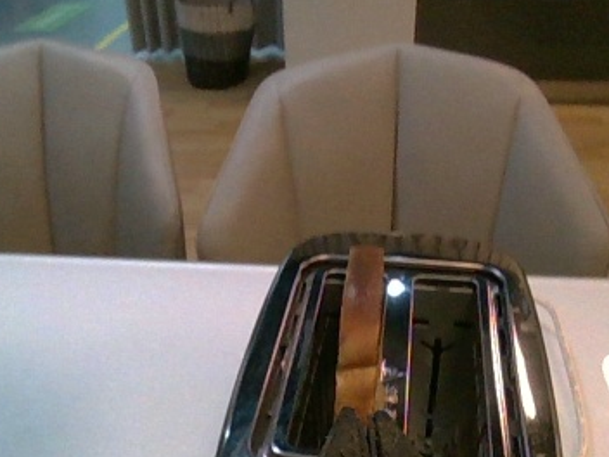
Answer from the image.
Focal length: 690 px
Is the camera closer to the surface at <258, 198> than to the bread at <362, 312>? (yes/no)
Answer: no
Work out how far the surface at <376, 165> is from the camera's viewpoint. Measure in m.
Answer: 0.901 metres
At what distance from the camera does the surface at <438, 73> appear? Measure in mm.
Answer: 891 millimetres
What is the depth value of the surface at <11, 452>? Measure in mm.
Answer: 538 millimetres
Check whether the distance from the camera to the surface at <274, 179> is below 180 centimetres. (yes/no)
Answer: yes
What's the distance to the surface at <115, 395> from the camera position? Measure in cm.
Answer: 59.5 centimetres
